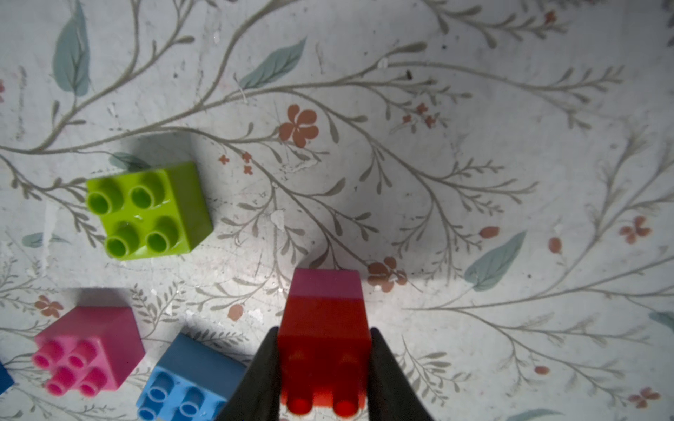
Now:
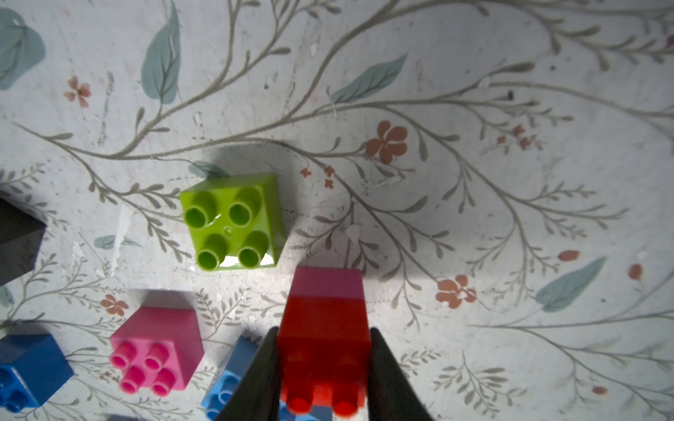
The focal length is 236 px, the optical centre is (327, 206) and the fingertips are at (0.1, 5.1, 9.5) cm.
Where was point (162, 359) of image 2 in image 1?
[87, 357]
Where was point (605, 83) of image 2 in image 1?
[495, 60]
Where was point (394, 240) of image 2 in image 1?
[319, 224]
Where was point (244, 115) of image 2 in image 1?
[157, 105]
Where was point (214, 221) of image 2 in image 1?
[122, 208]
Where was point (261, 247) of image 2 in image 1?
[170, 232]
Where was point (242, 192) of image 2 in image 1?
[146, 177]
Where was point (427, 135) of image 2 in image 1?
[336, 117]
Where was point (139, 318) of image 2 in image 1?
[69, 317]
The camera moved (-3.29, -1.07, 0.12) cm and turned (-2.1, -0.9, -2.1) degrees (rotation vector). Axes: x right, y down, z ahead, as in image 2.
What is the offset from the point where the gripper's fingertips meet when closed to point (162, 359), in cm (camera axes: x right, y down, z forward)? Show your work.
Same point in image 1: (87, 357)
Lens distortion: small
Without the rotation = (87, 357) rotated by (2.1, 0.9, 2.1) degrees = (94, 334)
Shift in x = 94 − 162 = -68 px
Pixels from centre = 94 − 327 = -233 px
Depth = (focal length × move right − pixels from centre × move ahead) ÷ shift = (236 × (-3.29) − (-233) × 0.12) ÷ (-68) = (-776.44 − (-27.96)) ÷ (-68) = -748.48 ÷ (-68) = 11.0 cm
Right of the camera ≈ -7.7 cm
Down from the camera ≈ 6.7 cm
Offset = (right, down, depth) − fingertips = (-7.7, 6.7, 11.0) − (0.1, 5.1, 9.5) = (-7.8, 1.6, 1.5) cm
Would the fingertips close on that exact spot? no
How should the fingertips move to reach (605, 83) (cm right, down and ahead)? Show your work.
Same point in image 1: (495, 60)
Lens distortion: small
Without the rotation = (495, 60) rotated by (2.1, 0.9, 2.1) degrees = (510, 53)
Shift in x = 510 − 605 = -95 px
Pixels from centre = 510 − 327 = 183 px
Depth = (focal length × move right − pixels from centre × move ahead) ÷ shift = (236 × (-3.29) − 183 × 0.12) ÷ (-95) = (-776.44 − 21.96) ÷ (-95) = -798.4 ÷ (-95) = 8.4 cm
Right of the camera ≈ 9.9 cm
Down from the camera ≈ -4.1 cm
Offset = (right, down, depth) − fingertips = (9.9, -4.1, 8.4) − (0.1, 5.1, 9.5) = (9.8, -9.2, -1.1) cm
Would the fingertips close on that exact spot? no
